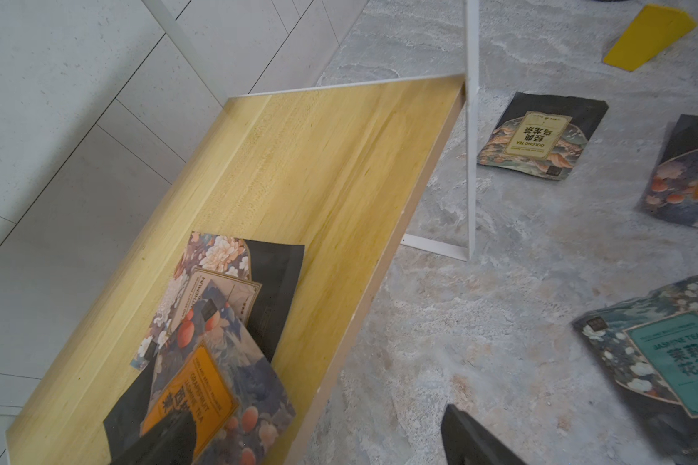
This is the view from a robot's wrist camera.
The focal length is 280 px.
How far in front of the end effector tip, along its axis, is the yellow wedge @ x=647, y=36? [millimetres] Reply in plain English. In the gripper's forward direction, the gap from the tips to the yellow wedge @ x=647, y=36 measures 253 mm.
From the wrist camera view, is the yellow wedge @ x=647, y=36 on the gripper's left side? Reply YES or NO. NO.
